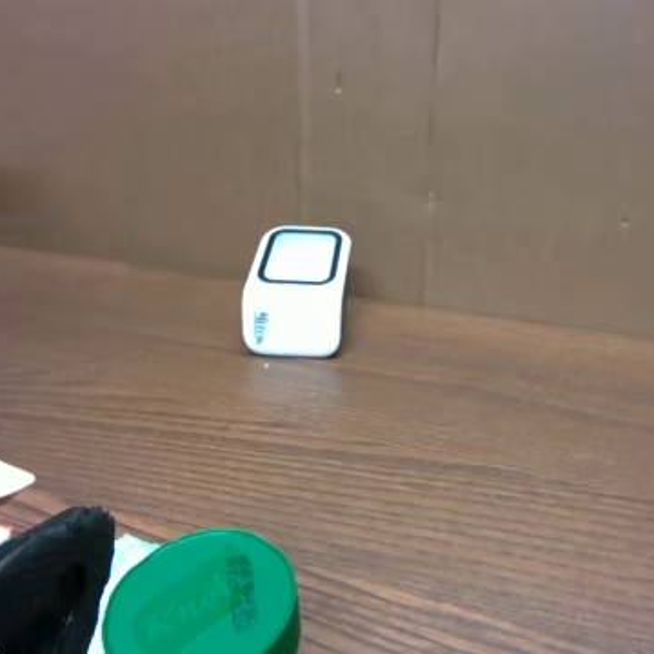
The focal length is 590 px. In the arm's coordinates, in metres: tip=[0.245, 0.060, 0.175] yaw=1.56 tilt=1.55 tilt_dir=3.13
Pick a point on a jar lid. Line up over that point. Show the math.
Jar lid: pixel (208, 598)
Where the gripper would land: below the picture
Offset right in the picture ≈ -0.062 m
Offset up in the picture ≈ 0.074 m
Picture right, in the arm's axes = (cos(yaw), sin(yaw)) = (cos(1.56), sin(1.56)) = (0.011, 1.000)
Picture up, in the arm's axes = (-sin(yaw), cos(yaw)) = (-1.000, 0.011)
Move = offset right * picture right + offset up * picture up = -0.062 * (0.011, 1.000) + 0.074 * (-1.000, 0.011) = (-0.075, -0.061) m
New position = tip + move = (0.245, 0.060) + (-0.075, -0.061) = (0.170, -0.001) m
Length of the move = sqrt((-0.075)^2 + (-0.061)^2) = 0.097 m
Lined up before moving (within 0.02 m)? 0.097 >= 0.02, so no
